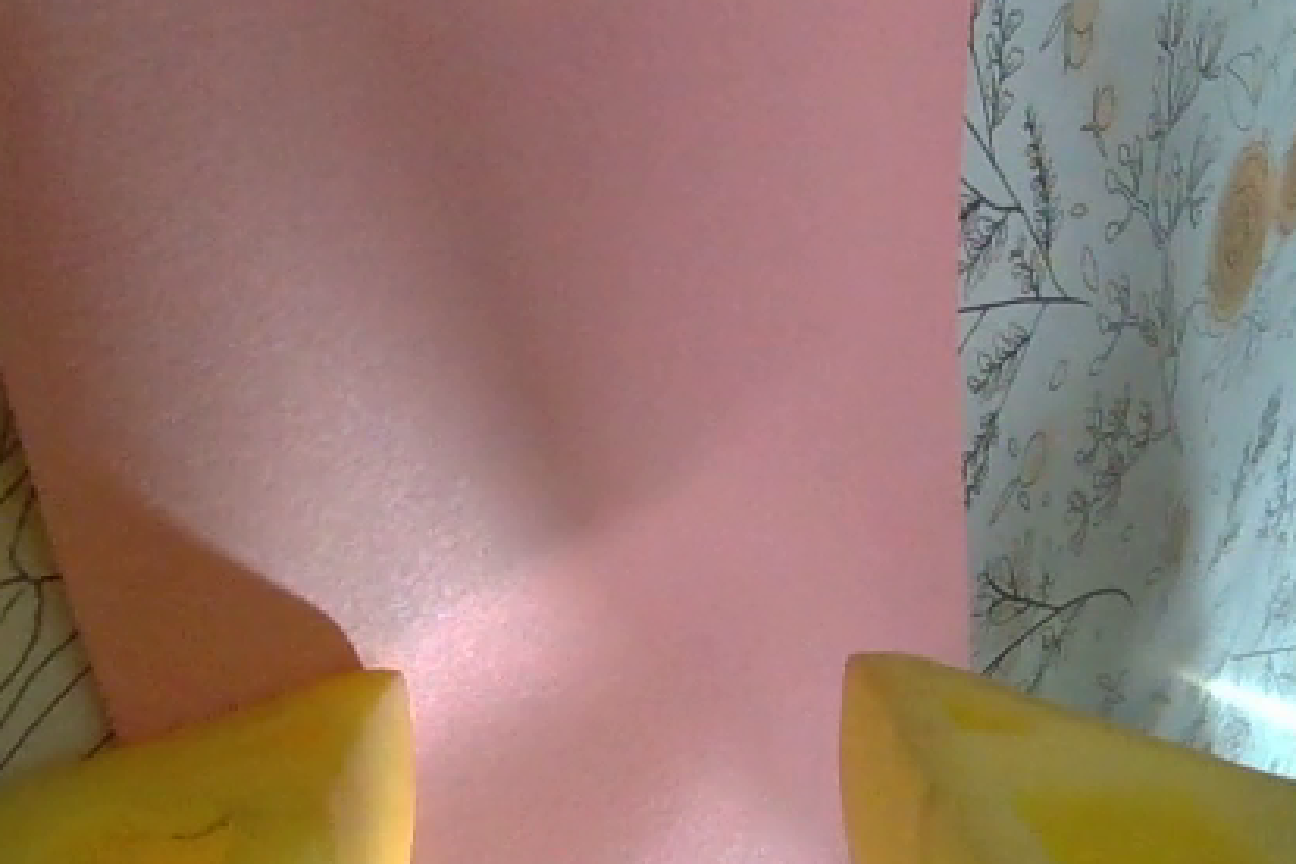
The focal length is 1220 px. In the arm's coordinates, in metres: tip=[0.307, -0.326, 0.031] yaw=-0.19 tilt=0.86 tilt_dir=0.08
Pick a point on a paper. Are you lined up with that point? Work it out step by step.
Paper: at (461, 248)
Where the gripper would land if it went straight down: (502, 657)
Offset right in the picture ≈ -0.004 m
Offset up in the picture ≈ 0.037 m
Picture right, in the arm's axes = (cos(yaw), sin(yaw)) = (cos(-0.19), sin(-0.19)) = (0.982, -0.189)
Picture up, in the arm's axes = (-sin(yaw), cos(yaw)) = (0.189, 0.982)
Move = offset right * picture right + offset up * picture up = -0.004 * (0.982, -0.189) + 0.037 * (0.189, 0.982) = (0.003, 0.037) m
New position = tip + move = (0.307, -0.326) + (0.003, 0.037) = (0.310, -0.289) m
Length of the move = sqrt(0.003^2 + 0.037^2) = 0.037 m
Lined up (within 0.02 m)? 0.037 >= 0.02, so no
